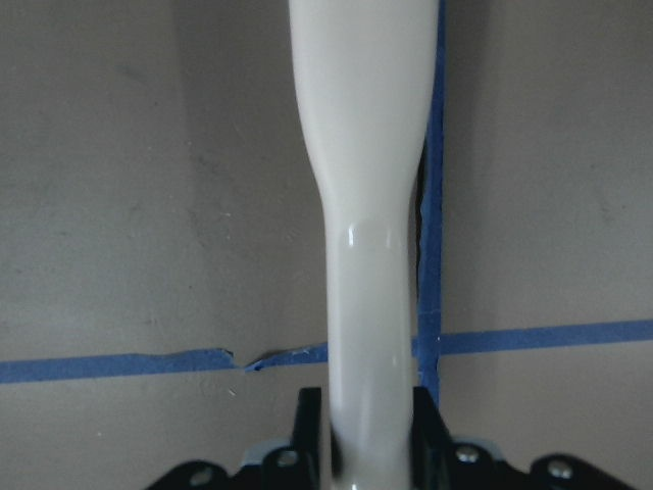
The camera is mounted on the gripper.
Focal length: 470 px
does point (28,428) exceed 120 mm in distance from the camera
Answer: yes
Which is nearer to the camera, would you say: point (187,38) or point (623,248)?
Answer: Pretty sure it's point (187,38).
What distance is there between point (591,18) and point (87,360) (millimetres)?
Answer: Approximately 234 mm.
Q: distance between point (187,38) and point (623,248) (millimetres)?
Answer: The distance is about 188 mm.
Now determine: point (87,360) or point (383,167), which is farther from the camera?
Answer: Point (87,360) is further away.
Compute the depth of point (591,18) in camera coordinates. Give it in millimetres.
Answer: Estimated at 169 mm.
